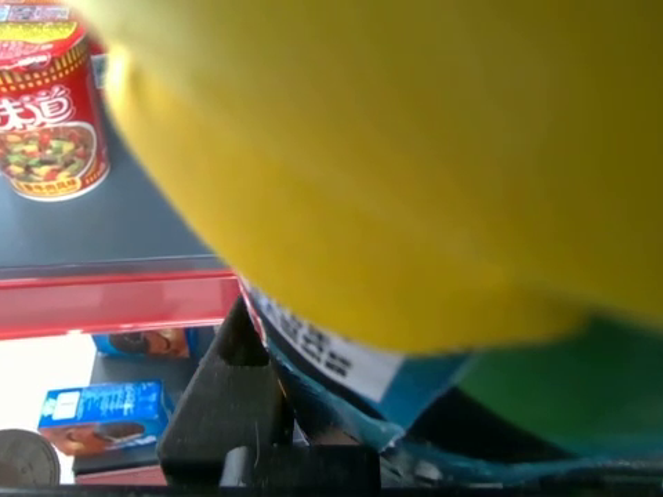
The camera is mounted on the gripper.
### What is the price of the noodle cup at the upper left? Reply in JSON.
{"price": null, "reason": "can't tell from the photo"}

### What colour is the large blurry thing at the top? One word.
Yellow

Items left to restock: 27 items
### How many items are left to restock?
27 items

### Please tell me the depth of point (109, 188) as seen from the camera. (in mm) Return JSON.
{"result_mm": 325}

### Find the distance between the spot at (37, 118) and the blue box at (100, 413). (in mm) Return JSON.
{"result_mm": 325}

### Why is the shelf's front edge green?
The shelf's front edge is actually red, not green.

